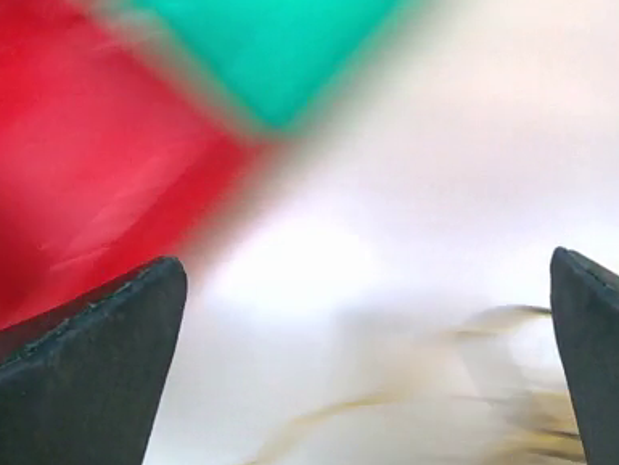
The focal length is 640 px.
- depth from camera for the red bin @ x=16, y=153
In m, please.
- around 0.305 m
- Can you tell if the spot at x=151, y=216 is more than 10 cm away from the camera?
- yes
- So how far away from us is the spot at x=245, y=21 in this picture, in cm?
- around 29.1 cm
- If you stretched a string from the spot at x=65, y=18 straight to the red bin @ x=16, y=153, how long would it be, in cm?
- around 6.8 cm
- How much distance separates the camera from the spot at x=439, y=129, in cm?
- around 26.8 cm
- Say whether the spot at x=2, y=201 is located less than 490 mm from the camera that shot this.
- yes
